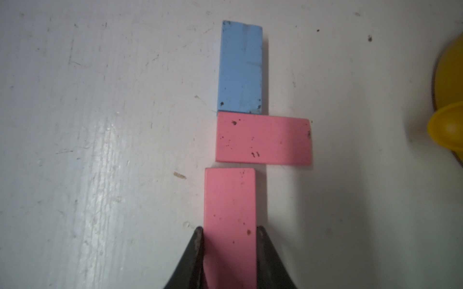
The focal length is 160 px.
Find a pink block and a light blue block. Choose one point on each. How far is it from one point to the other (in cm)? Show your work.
Pink block: at (263, 141), depth: about 9.9 cm
Light blue block: at (240, 67), depth: about 10.5 cm
Difference in the image plane: about 4.7 cm
Depth difference = 10.5 - 9.9 = 0.6 cm
Total distance = sqrt(difference in the image plane^2 + depth difference^2) = sqrt(4.7^2 + 0.6^2) = 4.7 cm
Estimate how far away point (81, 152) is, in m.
0.097
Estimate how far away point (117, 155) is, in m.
0.100
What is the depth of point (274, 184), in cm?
11.1
